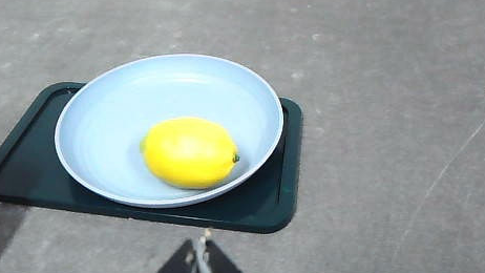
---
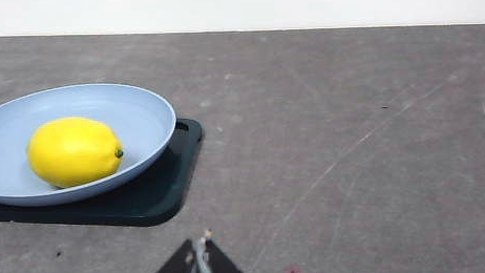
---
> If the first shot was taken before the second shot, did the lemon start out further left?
No.
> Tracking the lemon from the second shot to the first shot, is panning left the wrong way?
Yes.
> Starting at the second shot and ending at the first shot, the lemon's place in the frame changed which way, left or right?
Right.
